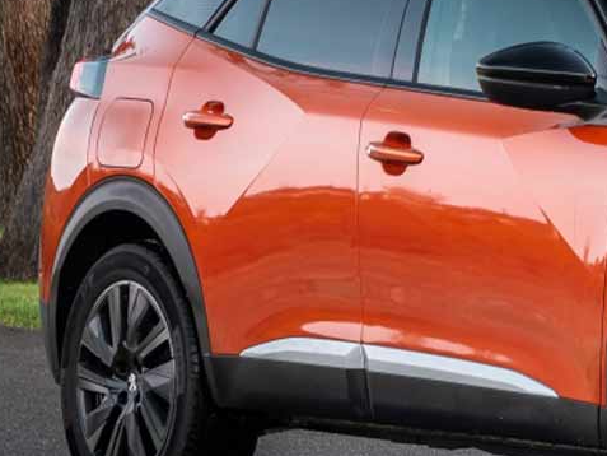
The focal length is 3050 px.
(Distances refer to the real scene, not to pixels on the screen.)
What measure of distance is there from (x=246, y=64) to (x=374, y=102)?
845 millimetres

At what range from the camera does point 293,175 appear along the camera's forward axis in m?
9.06

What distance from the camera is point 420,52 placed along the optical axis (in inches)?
346

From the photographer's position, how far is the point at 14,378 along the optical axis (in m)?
14.0

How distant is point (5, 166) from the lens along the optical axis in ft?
86.8

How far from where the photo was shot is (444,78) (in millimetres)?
8644

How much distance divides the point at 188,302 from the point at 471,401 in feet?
4.81

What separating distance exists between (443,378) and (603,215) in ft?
2.74

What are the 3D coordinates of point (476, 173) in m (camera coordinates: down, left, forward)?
(-0.15, -0.47, 8.30)

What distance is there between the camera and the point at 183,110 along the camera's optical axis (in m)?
9.75

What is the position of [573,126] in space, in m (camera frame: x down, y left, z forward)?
(-0.27, -0.71, 8.04)

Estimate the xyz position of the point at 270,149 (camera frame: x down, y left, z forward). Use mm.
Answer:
(-234, 98, 9209)

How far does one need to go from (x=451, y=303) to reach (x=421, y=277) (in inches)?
5.6

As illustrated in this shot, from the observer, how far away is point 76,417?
1000 centimetres

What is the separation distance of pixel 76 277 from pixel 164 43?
2.79 ft

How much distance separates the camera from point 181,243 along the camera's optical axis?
9.56 metres

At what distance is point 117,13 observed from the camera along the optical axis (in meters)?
20.1

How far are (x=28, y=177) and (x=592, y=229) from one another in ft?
44.0
